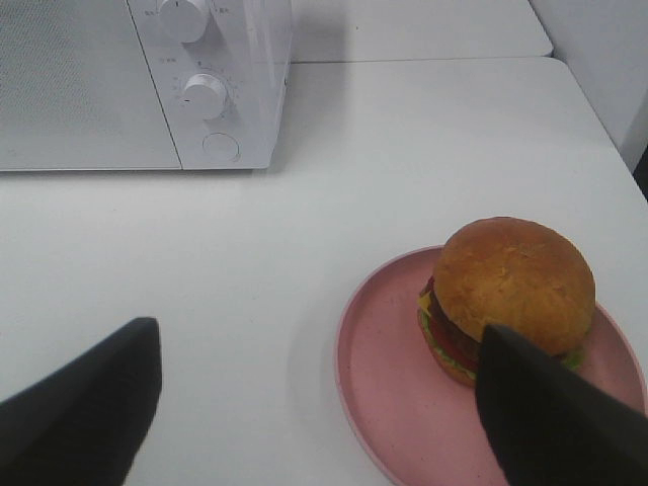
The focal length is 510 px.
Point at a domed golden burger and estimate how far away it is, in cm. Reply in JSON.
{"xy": [511, 285], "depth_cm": 29.9}
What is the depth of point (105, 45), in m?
0.433
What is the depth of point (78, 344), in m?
0.402
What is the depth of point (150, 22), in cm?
41.7
